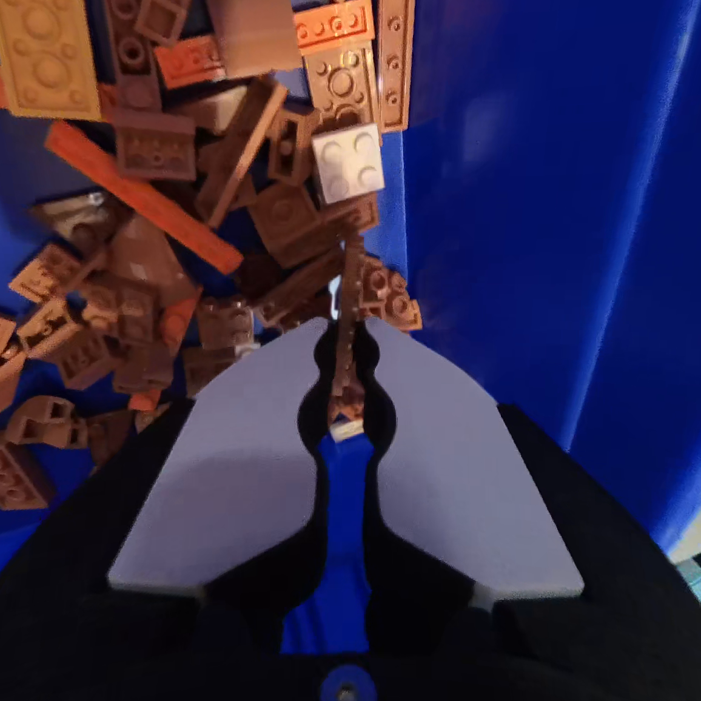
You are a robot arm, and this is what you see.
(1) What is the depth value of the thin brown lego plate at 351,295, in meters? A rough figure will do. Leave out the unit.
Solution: 0.13
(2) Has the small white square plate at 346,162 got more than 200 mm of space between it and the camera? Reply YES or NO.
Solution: NO
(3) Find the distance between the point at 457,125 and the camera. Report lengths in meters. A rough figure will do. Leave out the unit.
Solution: 0.11
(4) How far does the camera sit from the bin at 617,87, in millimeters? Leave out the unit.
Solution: 69
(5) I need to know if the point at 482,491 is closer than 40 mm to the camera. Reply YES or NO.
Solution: NO
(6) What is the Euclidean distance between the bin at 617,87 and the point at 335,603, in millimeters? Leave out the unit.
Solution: 147
